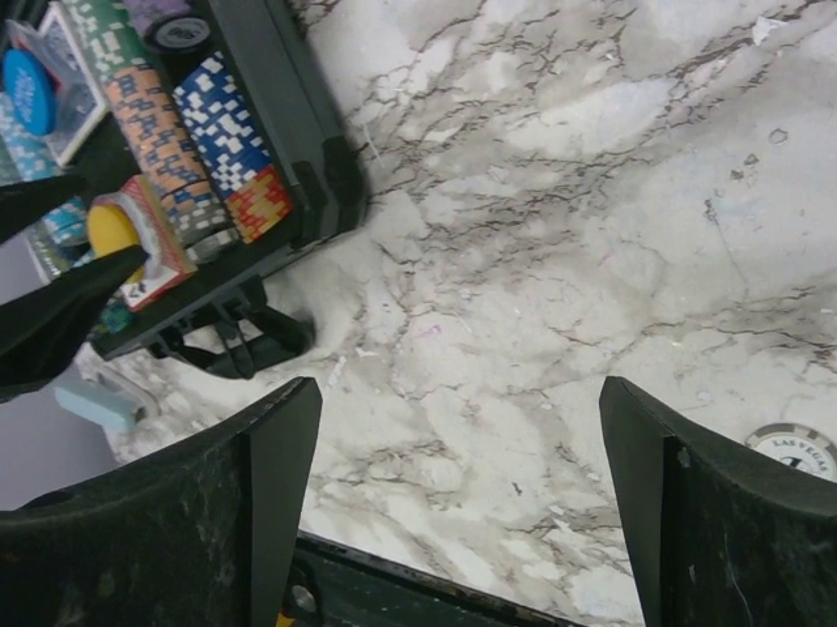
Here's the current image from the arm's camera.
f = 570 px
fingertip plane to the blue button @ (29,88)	24.3 centimeters
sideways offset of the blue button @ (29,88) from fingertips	26.8 centimeters left
